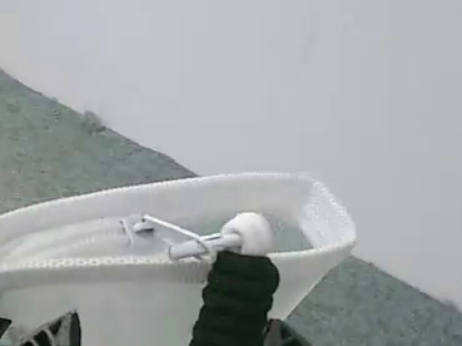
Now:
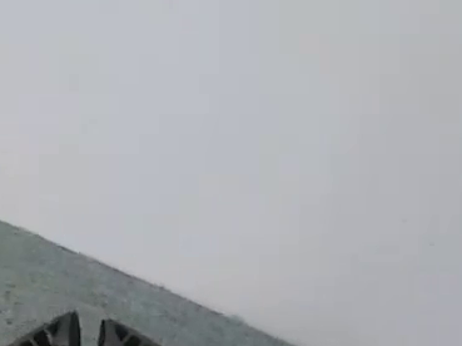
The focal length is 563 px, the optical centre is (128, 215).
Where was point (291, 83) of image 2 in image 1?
out of view
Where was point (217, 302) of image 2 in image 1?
[426, 292]
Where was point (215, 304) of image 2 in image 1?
[424, 293]
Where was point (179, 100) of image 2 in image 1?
[416, 78]
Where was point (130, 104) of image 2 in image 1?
[363, 81]
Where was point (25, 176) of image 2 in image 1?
[245, 147]
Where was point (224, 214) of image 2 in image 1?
[449, 199]
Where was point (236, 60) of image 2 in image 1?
out of view
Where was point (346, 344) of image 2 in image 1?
out of view
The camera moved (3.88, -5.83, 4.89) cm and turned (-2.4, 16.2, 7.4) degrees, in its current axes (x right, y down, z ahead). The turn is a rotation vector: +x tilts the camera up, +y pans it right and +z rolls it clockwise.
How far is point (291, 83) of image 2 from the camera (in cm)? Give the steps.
In image 1: out of view, so can't triangulate
Estimated depth ≈ 40.2 cm
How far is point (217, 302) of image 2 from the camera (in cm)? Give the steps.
In image 1: (426, 292)
Lens distortion: small
Corrected for the turn = (426, 292) rotated by (2.4, -16.2, -7.4) degrees = (249, 236)
Parallax in y = 236 − 302 = -66 px
Pixels from centre = 236 − 215 = 21 px
Depth = (focal length × move down − pixels from centre × move ahead) / parallax = (563 × (-5.83) − 21 × 4.89) / (-66) = (-3282.29 − 102.69) / (-66) = -3384.98 / (-66) = 51.3 cm
